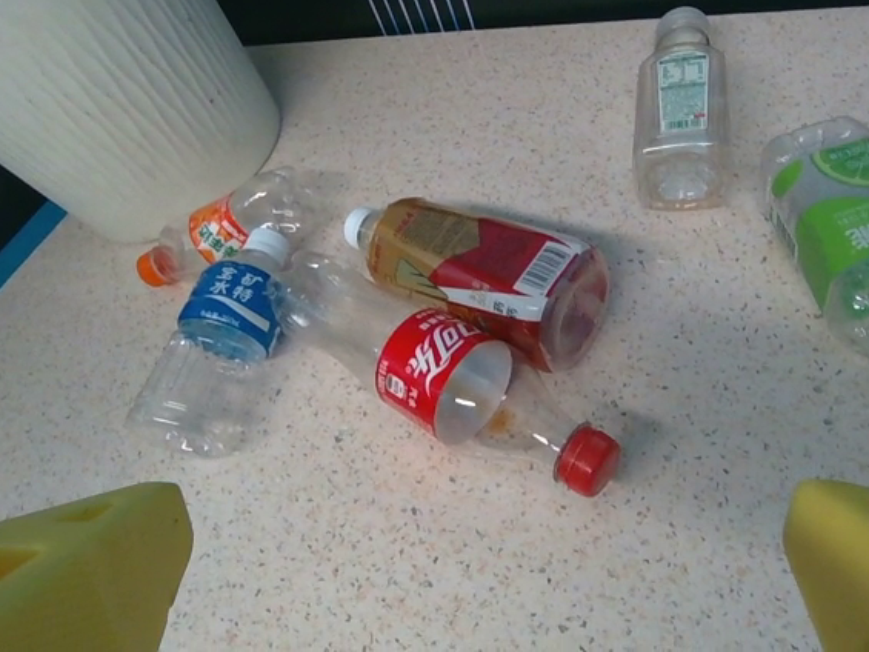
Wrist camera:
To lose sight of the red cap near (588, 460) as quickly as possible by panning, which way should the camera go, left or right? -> left
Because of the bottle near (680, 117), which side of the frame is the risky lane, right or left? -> right
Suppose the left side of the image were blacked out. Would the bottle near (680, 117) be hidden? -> no
